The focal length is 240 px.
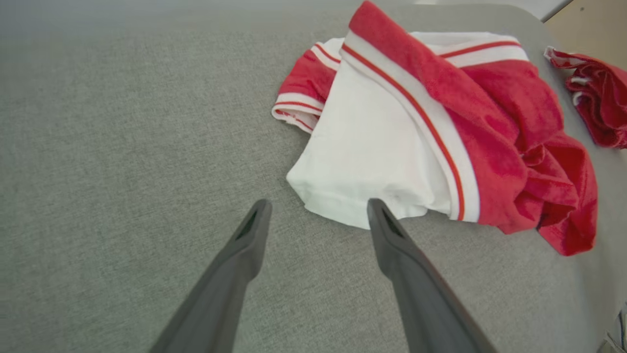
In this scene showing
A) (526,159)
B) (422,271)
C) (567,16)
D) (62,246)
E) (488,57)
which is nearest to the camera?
(422,271)

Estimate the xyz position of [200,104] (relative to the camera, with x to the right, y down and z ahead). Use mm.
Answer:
(-79, -57, 164)

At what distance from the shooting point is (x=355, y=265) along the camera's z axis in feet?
0.513

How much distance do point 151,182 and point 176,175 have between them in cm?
1.4

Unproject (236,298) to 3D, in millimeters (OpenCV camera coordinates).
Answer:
(-22, 32, 69)

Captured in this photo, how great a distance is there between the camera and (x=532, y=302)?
0.196m

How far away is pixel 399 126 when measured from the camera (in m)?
0.155

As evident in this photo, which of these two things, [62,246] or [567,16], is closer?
[62,246]

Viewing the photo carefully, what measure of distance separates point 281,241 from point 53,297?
119mm

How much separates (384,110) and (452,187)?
0.065 metres

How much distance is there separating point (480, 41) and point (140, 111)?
0.224 m

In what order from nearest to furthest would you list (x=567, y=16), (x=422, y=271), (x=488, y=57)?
(x=422, y=271)
(x=488, y=57)
(x=567, y=16)

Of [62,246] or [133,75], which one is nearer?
[62,246]

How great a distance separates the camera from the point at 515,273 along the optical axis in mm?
196

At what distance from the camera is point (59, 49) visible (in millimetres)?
157

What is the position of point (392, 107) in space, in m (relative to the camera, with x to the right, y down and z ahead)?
(0.053, -0.054, 0.159)

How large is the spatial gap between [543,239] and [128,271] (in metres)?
0.330

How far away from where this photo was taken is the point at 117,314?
0.117m

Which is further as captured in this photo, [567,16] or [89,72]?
[567,16]

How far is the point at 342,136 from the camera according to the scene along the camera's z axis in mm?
153

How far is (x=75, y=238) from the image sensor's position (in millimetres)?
121

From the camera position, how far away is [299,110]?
0.562 ft

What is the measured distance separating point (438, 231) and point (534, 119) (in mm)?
94
